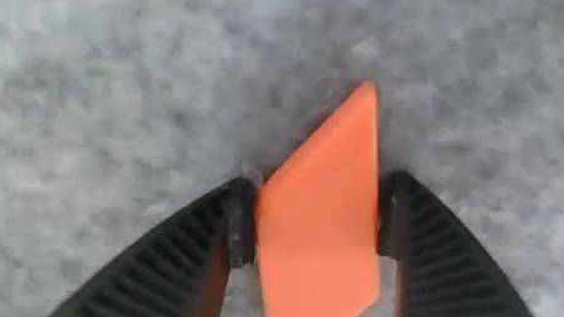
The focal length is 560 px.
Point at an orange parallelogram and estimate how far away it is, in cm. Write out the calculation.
Position in the image: (319, 201)
Edges: (257, 231), (374, 230)
Apparent size = √((374 - 257)² + (231 - 230)²) = 117 px
Physical size ≈ 2.5 cm
Depth = focal length · physical size / apparent size = 560 · 2.5 / 117 = 12.0 cm
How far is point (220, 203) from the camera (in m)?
0.115
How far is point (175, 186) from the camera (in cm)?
11.9
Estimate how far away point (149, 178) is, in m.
0.119
